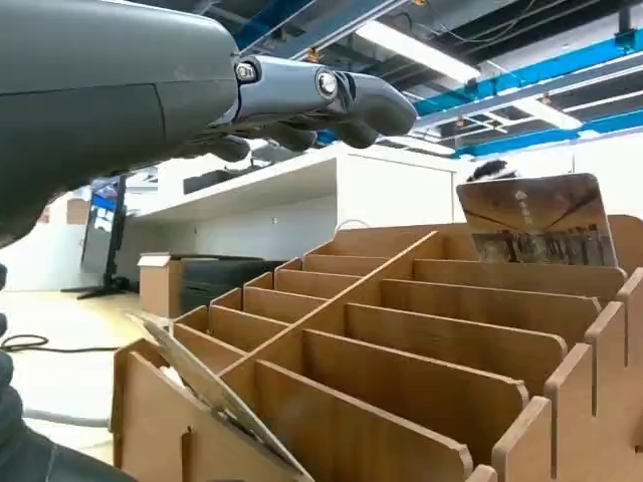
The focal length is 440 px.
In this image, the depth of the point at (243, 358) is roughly 6.5in.
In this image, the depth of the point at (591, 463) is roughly 4.7in.
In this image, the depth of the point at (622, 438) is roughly 5.3in.
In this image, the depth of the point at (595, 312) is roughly 5.5in.
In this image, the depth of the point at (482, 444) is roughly 4.6in.
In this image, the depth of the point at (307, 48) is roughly 118.2in.
